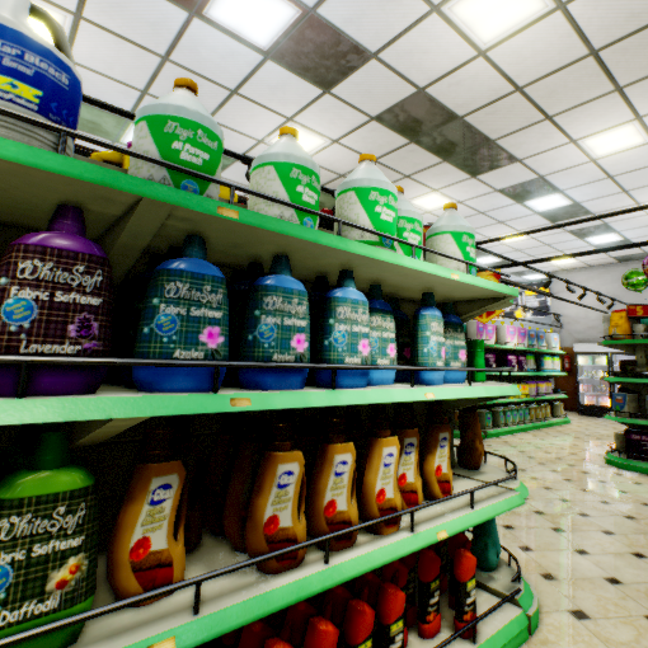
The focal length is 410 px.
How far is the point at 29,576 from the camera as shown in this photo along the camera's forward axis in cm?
105

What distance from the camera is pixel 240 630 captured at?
1656 mm

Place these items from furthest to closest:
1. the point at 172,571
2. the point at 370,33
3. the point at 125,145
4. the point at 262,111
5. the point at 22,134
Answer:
the point at 125,145 → the point at 262,111 → the point at 370,33 → the point at 172,571 → the point at 22,134

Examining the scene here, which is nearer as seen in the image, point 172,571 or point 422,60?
point 172,571

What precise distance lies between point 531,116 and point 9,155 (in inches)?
249

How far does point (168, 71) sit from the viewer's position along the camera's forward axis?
5.07 meters

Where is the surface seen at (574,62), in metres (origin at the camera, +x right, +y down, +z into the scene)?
(2.96, -3.08, 4.34)

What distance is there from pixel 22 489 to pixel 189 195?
84 cm

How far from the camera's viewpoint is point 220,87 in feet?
17.4

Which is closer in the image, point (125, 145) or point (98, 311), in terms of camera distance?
point (98, 311)

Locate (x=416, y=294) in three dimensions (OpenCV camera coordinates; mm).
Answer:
(579, -194, 2473)

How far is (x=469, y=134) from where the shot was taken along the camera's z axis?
5949mm

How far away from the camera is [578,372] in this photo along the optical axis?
42.7 feet

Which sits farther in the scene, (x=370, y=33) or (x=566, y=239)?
(x=566, y=239)

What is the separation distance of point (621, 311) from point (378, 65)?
5.38 meters

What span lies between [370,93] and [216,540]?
5352mm

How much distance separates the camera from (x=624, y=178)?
7019 mm

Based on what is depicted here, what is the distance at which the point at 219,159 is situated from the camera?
1.51 m

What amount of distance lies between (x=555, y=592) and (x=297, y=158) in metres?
3.14

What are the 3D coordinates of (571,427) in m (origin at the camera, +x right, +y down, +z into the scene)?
(6.28, 2.58, 10.07)

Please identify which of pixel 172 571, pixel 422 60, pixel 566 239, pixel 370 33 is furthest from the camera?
pixel 566 239

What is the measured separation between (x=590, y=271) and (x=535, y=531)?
42.0ft

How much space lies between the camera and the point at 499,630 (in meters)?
2.12
